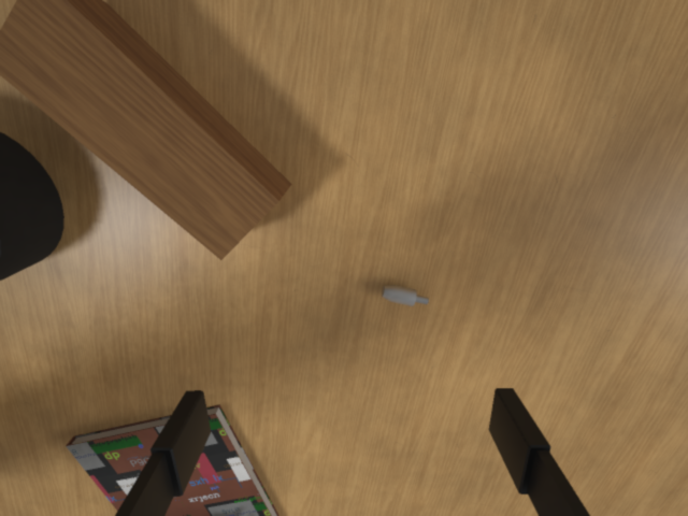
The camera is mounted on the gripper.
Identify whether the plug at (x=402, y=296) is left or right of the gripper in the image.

right

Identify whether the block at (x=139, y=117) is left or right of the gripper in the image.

left

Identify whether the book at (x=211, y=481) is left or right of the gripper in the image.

left

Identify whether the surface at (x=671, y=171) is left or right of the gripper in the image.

right

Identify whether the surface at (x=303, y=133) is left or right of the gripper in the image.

left

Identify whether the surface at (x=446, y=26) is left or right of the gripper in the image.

right

